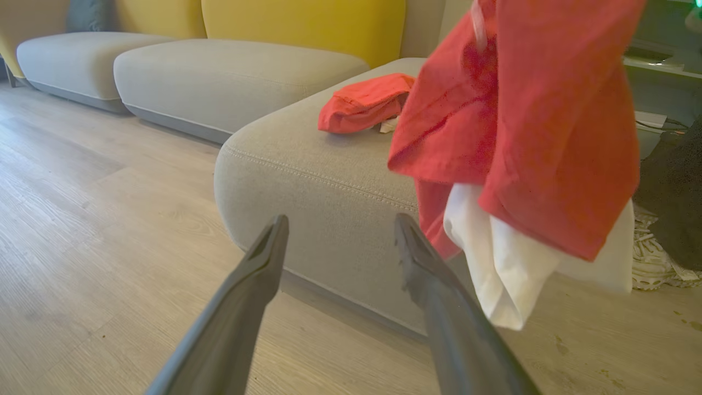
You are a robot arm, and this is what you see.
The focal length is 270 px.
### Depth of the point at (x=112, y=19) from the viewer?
around 1.8 m

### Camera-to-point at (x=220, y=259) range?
around 0.7 m

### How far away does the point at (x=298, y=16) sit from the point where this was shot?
around 1.4 m

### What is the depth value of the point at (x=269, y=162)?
around 0.5 m

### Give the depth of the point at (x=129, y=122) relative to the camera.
around 1.4 m

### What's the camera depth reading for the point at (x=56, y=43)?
around 1.5 m

